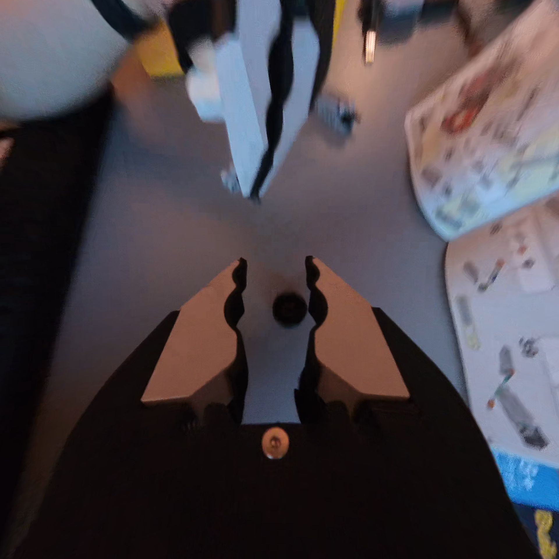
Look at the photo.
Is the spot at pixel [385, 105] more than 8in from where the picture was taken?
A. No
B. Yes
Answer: B
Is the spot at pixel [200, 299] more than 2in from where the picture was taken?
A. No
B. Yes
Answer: B
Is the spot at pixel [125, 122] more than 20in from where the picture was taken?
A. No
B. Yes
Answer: A
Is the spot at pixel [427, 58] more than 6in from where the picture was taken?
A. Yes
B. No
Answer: A
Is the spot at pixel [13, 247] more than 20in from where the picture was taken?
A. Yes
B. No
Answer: B
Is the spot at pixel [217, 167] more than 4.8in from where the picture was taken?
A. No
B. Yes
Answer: B
